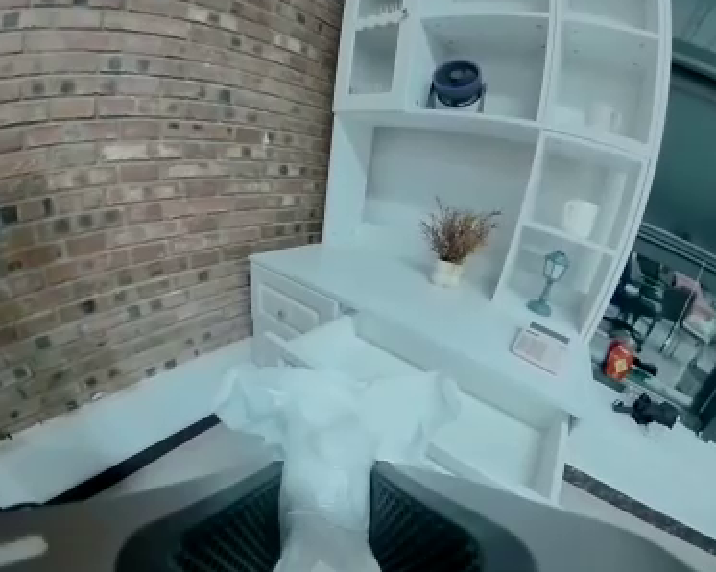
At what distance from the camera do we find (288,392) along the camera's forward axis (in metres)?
0.110

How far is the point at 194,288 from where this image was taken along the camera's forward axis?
933mm

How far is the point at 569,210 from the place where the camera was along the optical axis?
0.694 metres

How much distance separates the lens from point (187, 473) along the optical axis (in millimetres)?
870

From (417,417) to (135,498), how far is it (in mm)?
107

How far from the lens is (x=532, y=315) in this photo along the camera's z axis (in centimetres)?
79.1

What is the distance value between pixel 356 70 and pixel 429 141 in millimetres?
387

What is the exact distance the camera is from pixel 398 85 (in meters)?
0.858

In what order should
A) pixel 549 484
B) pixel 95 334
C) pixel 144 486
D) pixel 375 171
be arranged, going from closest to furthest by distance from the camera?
pixel 549 484
pixel 95 334
pixel 144 486
pixel 375 171

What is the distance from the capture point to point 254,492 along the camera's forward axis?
71 mm

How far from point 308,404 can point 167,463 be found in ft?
4.124

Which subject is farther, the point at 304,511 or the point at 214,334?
the point at 214,334

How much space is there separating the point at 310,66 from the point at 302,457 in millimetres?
1314

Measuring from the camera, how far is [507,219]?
1.007 m

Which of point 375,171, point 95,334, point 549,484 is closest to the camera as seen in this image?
point 549,484

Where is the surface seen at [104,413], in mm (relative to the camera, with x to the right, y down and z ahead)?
(-838, 399, 694)

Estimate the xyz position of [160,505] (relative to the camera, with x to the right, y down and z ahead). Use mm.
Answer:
(-50, 55, 51)

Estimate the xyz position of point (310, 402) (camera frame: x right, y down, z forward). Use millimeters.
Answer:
(-19, 46, 107)

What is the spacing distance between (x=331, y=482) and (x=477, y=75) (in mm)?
1065

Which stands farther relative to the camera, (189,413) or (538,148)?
(189,413)

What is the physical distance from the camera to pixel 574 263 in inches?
34.86

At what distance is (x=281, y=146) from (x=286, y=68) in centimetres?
29.6

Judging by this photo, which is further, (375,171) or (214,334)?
(375,171)
